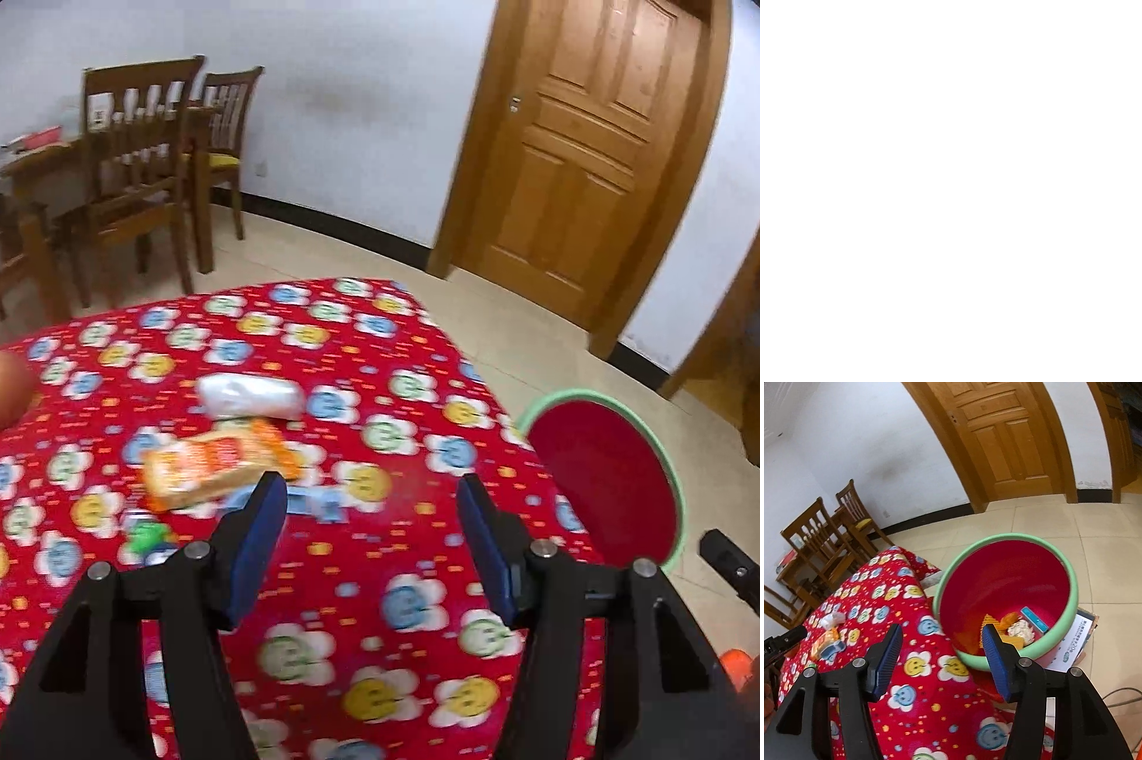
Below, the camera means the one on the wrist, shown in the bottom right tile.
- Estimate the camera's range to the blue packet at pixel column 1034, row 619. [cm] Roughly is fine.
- About 40 centimeters
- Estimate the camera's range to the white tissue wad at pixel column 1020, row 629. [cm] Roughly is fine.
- About 40 centimeters
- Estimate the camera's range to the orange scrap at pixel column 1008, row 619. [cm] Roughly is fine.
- About 42 centimeters
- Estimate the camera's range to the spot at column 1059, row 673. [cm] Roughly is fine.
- About 7 centimeters
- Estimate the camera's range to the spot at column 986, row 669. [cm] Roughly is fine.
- About 19 centimeters
